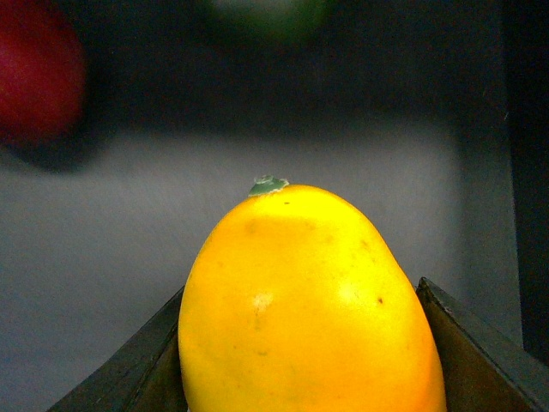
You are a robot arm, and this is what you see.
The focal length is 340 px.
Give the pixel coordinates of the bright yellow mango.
<304, 308>
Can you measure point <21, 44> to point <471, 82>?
249 mm
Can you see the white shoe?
no
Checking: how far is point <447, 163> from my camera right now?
221 mm
